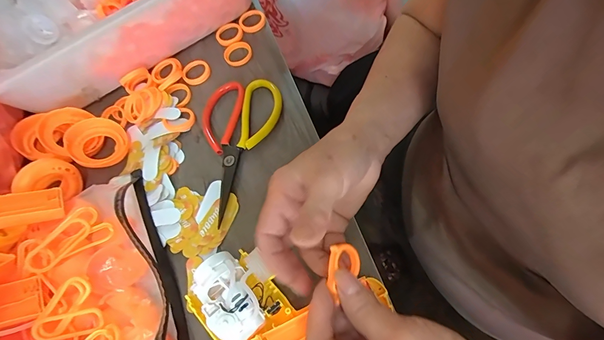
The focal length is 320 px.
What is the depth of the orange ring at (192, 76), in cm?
40.3
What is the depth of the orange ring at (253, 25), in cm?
42.6
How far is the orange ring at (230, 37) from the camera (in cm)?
41.9
